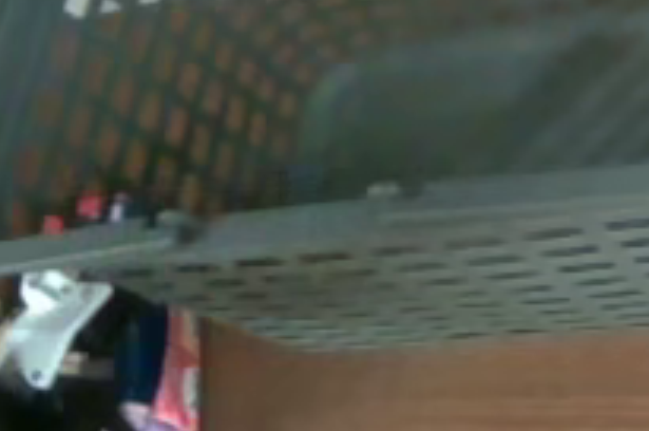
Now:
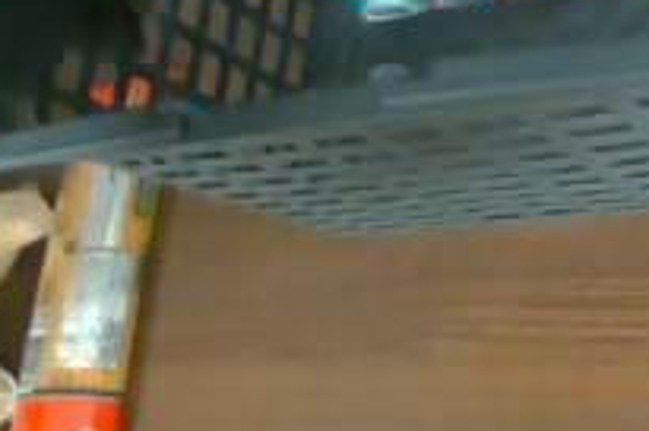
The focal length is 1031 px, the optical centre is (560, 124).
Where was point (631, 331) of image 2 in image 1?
out of view
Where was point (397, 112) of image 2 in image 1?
[383, 229]
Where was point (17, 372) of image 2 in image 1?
out of view
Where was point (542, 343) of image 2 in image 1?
out of view
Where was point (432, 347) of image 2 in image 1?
out of view
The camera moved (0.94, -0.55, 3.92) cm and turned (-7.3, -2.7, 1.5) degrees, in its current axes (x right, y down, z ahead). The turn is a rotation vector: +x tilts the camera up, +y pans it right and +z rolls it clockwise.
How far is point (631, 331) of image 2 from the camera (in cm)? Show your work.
Same point in image 1: out of view, so can't triangulate
Depth by eye ≈ 58.2 cm
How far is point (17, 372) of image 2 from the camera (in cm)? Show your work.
Same point in image 1: out of view, so can't triangulate
Depth by eye ≈ 75.0 cm
